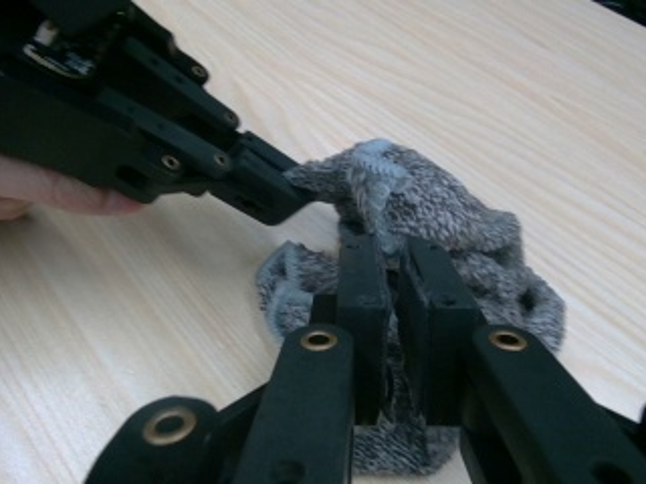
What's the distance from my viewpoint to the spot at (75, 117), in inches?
about 5.2 in
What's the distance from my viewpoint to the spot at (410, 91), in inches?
about 11.8 in
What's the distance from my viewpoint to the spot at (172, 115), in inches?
about 7.0 in
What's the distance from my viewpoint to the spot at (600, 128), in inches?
about 11.5 in
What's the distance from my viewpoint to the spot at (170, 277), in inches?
about 8.2 in
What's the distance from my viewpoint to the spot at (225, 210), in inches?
about 9.2 in
